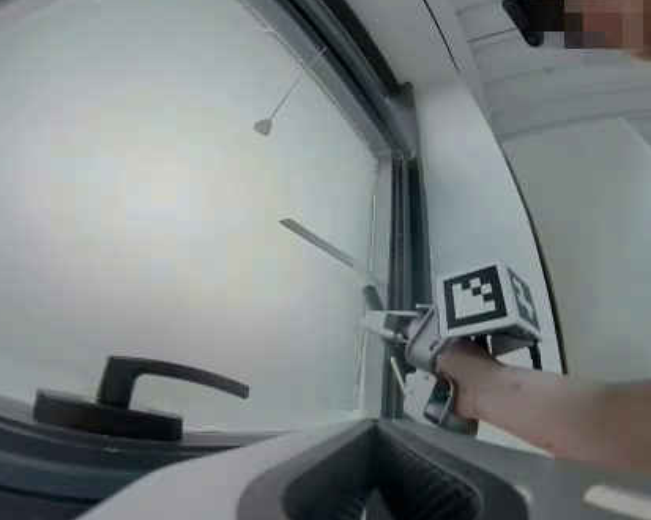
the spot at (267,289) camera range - 0.311 meters.
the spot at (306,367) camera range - 0.318 meters.
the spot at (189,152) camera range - 0.276 meters.
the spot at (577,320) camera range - 0.251 meters.
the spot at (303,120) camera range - 0.471 meters.
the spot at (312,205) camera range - 0.429 meters.
